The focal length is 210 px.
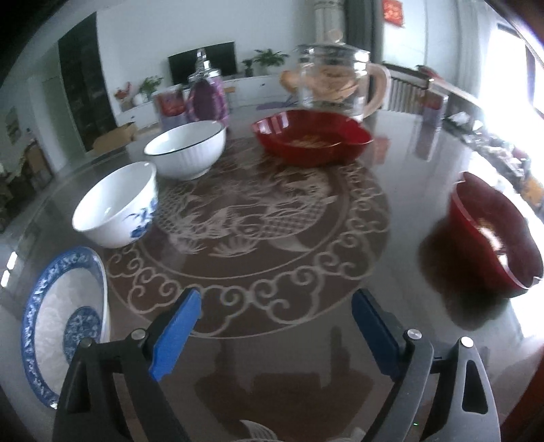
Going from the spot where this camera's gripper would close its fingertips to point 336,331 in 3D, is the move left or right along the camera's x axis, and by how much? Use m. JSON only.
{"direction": "right", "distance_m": 0.043}

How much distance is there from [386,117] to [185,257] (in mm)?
590

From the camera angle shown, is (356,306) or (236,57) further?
(236,57)

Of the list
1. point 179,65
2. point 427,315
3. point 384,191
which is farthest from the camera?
point 179,65

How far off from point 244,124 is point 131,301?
40.3cm

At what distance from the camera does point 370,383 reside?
0.102 m

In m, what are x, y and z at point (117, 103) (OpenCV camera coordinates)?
(-2.210, -1.824, 1.870)

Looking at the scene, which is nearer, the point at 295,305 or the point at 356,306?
the point at 356,306

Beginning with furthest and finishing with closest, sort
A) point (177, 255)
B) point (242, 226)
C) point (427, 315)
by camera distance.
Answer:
1. point (242, 226)
2. point (177, 255)
3. point (427, 315)

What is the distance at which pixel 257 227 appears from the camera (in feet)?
0.661

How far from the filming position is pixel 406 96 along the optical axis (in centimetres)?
146.2

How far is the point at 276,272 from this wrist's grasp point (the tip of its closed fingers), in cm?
3.7

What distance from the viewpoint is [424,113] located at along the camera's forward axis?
1.457 feet

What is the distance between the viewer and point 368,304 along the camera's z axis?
90mm

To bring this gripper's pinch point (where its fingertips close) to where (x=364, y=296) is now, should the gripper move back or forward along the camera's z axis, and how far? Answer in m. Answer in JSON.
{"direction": "back", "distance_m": 0.035}

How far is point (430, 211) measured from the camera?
0.207m

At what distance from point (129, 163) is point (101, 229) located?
29.8 centimetres

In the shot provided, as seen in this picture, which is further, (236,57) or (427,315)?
(236,57)

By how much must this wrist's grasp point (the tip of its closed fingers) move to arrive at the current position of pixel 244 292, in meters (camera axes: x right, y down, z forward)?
(-0.023, 0.011, 0.026)

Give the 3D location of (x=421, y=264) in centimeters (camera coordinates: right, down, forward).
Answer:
(13.7, 2.8, 16.1)

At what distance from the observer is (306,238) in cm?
19.0

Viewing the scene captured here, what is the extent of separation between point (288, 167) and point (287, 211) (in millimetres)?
90

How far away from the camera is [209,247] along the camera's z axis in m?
0.188

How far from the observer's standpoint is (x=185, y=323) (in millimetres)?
88

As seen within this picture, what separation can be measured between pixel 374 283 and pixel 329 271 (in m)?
0.040

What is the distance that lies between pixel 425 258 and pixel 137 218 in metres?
0.278

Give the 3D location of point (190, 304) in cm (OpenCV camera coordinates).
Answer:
(-4.3, 3.6, 9.7)
